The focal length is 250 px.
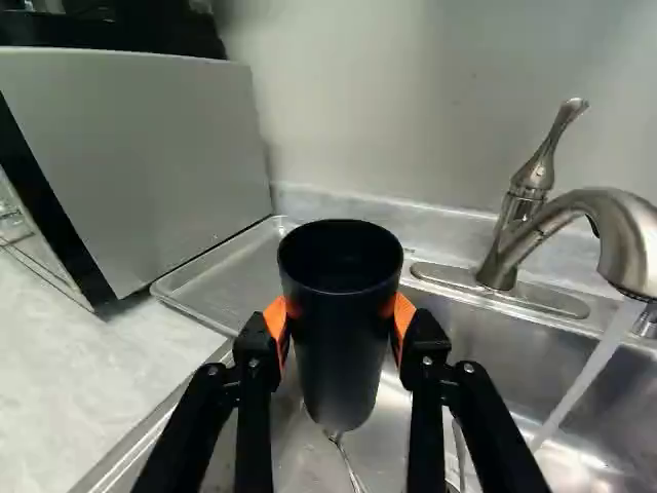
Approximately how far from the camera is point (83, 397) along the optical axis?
257 mm

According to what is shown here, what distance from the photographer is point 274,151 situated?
59.0 cm

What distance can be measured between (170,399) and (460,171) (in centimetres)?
53.1

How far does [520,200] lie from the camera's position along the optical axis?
318 millimetres

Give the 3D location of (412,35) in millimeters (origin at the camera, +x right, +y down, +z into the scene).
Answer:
(116, -345, 379)

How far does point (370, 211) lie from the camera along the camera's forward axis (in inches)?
20.74

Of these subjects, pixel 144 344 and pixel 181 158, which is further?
pixel 181 158

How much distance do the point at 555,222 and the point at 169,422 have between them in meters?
0.35

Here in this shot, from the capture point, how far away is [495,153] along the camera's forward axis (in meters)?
0.41

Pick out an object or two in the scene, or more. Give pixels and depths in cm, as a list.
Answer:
- stainless-steel sink [482, 343]: 39.9 cm
- pale countertop [63, 358]: 29.7 cm
- curved metal faucet [559, 211]: 24.3 cm

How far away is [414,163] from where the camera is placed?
1.535 ft

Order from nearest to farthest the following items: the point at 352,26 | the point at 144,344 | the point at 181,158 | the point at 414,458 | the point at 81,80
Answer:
the point at 414,458, the point at 81,80, the point at 144,344, the point at 181,158, the point at 352,26

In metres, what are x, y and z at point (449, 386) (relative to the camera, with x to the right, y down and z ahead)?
(0.053, 0.062, 0.116)

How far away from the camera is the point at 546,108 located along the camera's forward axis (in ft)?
1.16

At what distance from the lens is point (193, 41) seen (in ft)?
1.24

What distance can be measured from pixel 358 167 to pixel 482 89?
0.24 metres

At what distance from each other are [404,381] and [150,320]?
14.88 inches

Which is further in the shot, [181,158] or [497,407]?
[181,158]
